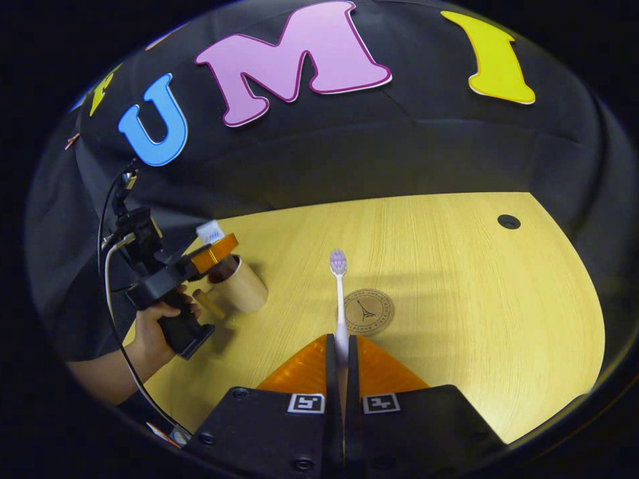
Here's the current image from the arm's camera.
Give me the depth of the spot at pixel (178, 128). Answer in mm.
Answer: Close to 404 mm.
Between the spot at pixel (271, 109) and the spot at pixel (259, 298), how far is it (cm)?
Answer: That's roughly 43.4 cm.
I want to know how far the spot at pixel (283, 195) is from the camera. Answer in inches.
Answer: Around 23.7 in.
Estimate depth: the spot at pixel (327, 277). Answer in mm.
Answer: 392 mm, roughly.
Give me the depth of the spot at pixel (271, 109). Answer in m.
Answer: Somewhere near 0.366 m.
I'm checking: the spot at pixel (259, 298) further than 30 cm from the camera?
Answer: Yes.
